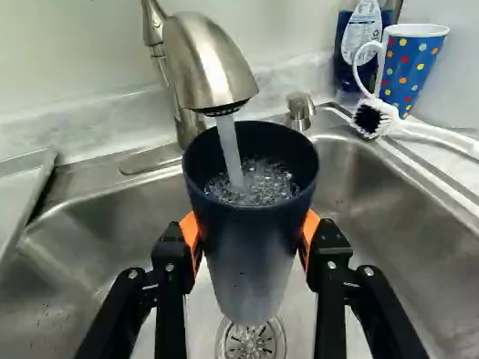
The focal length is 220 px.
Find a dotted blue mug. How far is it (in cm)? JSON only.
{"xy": [409, 48], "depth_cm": 31.9}
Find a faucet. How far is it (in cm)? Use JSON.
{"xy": [206, 76], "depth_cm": 12.7}
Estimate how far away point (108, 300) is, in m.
0.105
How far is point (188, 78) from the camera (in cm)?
13.3
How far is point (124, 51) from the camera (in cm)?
35.8
